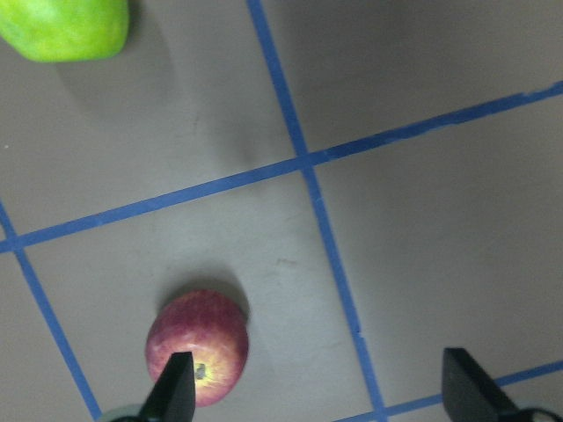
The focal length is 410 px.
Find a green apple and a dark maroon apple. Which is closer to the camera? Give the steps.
Green apple: pixel (46, 30), depth ≈ 22.5 cm
Dark maroon apple: pixel (202, 323), depth ≈ 27.9 cm
Compare the depths: 22.5 < 27.9
Answer: green apple
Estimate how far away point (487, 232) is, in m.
0.332
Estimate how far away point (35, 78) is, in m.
0.293
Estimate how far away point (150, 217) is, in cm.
31.9
